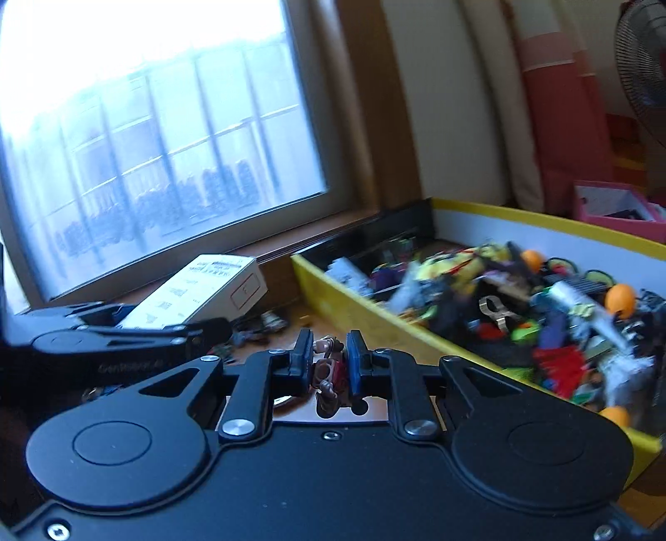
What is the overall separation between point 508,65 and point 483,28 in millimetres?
109

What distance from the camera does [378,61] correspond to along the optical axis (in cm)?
47.9

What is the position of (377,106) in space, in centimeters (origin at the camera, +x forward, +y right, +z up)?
(50.8, 8.6, 27.9)

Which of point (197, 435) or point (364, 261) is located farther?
point (364, 261)

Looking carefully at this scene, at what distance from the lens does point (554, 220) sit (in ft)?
1.268

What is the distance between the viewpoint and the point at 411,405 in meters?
0.063

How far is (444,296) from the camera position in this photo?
0.302 metres

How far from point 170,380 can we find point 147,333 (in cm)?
7.6

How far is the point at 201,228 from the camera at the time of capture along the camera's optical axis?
559 millimetres

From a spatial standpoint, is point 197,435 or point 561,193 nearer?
point 197,435

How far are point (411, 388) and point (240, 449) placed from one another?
0.141 feet

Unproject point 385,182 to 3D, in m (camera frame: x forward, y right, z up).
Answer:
(0.561, 0.103, 0.148)

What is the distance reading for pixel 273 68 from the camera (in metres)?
0.523

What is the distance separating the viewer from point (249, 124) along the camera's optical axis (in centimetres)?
54.5

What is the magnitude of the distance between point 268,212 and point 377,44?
38.7 cm

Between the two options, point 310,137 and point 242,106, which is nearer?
point 242,106

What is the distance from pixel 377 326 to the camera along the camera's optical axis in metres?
0.311

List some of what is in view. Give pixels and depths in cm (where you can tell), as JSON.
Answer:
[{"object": "yellow box", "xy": [333, 291], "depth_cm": 37.6}, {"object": "window", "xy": [158, 137]}]
